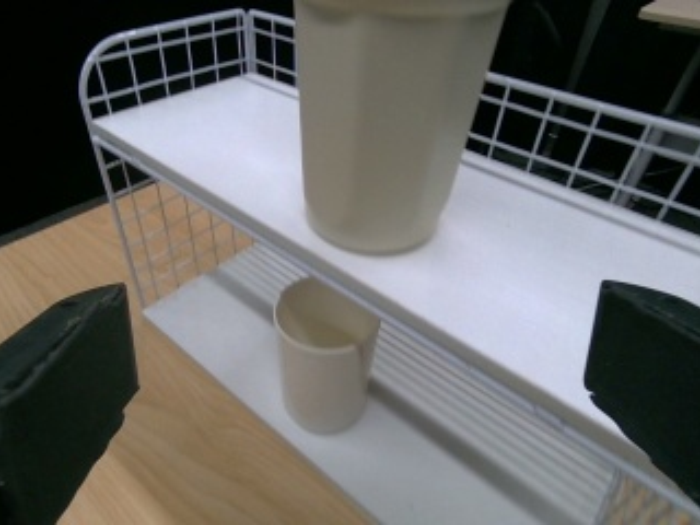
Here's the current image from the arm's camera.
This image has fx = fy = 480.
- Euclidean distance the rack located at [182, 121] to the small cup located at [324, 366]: 196 mm
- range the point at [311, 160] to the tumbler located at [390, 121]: 45 mm
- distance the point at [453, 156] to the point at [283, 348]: 166 mm
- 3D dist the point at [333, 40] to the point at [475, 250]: 123 mm
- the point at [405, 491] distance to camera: 332 mm
